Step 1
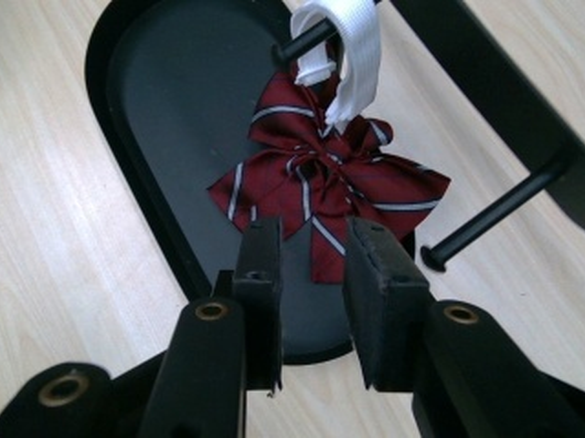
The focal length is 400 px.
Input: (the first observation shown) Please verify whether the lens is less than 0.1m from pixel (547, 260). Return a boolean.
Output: false
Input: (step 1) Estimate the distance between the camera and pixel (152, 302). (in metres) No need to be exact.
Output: 0.28m
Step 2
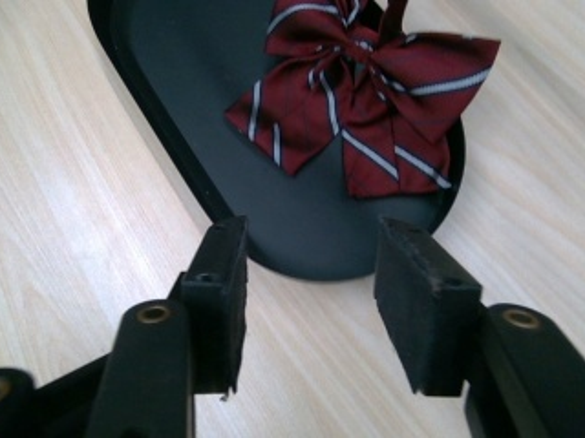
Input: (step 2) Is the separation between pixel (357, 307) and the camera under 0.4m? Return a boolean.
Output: true
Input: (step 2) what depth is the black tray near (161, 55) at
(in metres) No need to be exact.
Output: 0.28m
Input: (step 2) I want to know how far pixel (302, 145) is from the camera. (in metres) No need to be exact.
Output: 0.25m
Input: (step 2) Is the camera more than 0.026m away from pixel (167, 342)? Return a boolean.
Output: true
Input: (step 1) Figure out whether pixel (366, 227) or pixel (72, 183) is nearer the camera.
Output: pixel (366, 227)
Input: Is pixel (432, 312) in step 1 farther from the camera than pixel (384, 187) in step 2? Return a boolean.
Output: false
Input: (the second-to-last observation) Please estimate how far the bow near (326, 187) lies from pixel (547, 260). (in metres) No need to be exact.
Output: 0.16m
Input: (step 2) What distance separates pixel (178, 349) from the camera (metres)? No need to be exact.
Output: 0.06m
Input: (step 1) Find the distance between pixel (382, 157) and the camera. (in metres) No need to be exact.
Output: 0.23m
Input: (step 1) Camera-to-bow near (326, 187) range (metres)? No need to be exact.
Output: 0.26m
